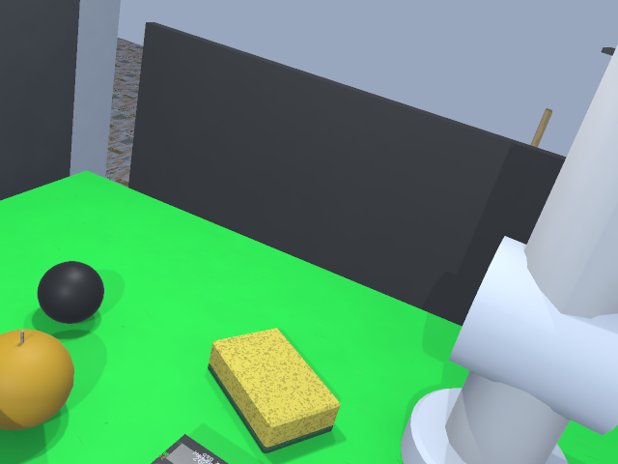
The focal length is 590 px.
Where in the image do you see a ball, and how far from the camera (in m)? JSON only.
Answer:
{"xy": [70, 292], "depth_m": 0.509}

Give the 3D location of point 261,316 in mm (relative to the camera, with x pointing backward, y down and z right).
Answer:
(-620, 89, -51)

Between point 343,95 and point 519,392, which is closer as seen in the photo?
point 519,392

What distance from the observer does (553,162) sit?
2.329 feet

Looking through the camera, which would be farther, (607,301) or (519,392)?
(519,392)

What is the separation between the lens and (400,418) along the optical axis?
1.746ft

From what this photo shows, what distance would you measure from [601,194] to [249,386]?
296 millimetres

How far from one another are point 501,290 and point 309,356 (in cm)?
24.1

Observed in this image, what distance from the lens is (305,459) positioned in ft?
1.52

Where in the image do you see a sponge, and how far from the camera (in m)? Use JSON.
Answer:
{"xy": [272, 389], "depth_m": 0.480}

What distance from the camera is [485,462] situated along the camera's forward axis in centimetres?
44.2

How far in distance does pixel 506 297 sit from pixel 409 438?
0.16 m

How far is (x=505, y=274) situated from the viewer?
15.72 inches

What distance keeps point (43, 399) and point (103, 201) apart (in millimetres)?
401

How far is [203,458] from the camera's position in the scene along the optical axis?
0.40 meters

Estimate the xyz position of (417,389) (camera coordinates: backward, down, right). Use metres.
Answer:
(-0.575, 0.154, 0.107)

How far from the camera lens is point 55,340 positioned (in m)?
0.43

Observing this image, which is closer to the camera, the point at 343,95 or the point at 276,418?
the point at 276,418

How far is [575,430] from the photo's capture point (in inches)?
22.65
